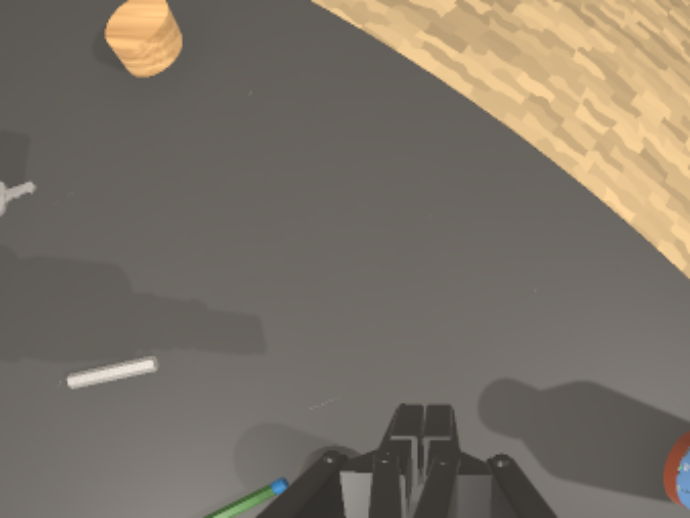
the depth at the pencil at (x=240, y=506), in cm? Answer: 22.4 cm
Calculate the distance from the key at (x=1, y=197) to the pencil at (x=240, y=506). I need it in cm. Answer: 25.7 cm
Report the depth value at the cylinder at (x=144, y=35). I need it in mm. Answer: 239 mm
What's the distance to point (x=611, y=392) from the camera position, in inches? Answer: 9.4 in
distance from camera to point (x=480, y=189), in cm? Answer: 25.8 cm
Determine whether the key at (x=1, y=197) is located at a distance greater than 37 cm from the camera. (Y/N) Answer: N
